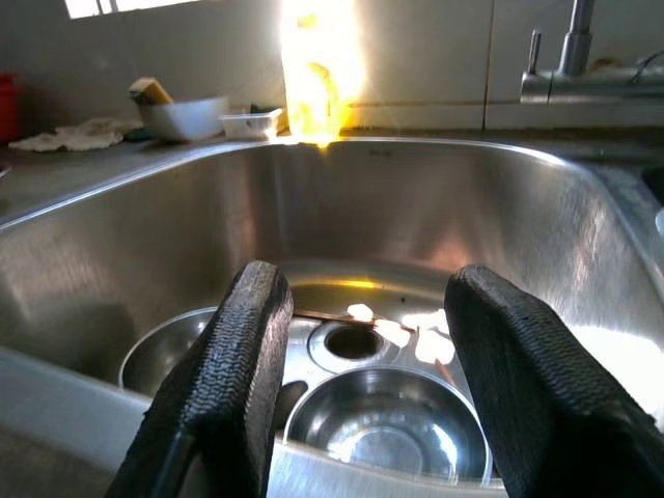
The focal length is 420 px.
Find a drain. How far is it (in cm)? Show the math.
Pixel: (349, 341)
Opposite edges: (325, 341), (383, 341)
Apparent size = 383 − 325 = 58 px
True size ≈ 7.1 cm
Depth = focal length × true size ÷ apparent size = 420 × 7.1 ÷ 58 = 51.4 cm
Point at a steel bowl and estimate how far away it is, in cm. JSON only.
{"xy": [388, 417], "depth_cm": 38.4}
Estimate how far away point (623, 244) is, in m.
0.255
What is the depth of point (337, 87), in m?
0.571
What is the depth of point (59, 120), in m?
0.871
